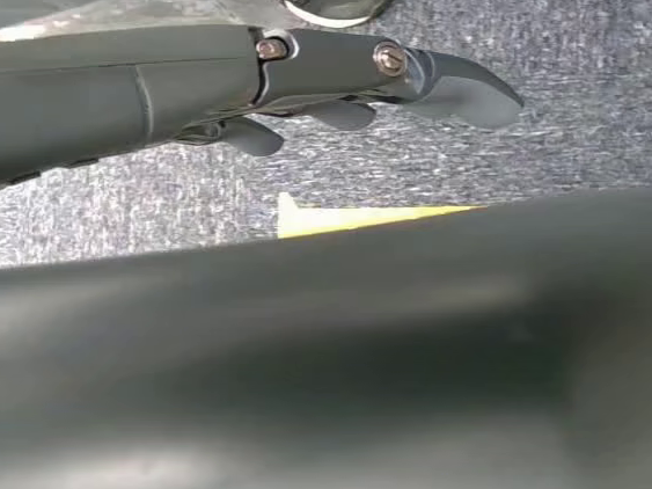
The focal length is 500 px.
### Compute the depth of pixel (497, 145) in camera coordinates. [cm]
43.8 centimetres

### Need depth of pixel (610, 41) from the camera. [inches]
15.4 inches

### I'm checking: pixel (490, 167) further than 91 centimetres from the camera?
Nope

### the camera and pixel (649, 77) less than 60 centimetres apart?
Yep

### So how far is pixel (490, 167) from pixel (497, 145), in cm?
2.0 centimetres

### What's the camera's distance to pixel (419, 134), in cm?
44.2 centimetres

